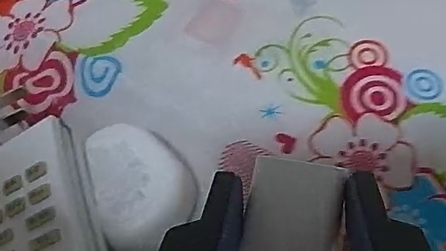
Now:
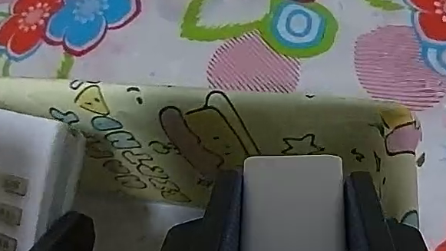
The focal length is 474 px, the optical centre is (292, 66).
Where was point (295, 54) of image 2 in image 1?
out of view
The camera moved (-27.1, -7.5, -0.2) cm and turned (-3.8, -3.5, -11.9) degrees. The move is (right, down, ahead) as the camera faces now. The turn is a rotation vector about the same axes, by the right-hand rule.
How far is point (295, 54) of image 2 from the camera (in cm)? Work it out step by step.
In image 1: out of view, so can't triangulate
Estimated depth ≈ 27.5 cm
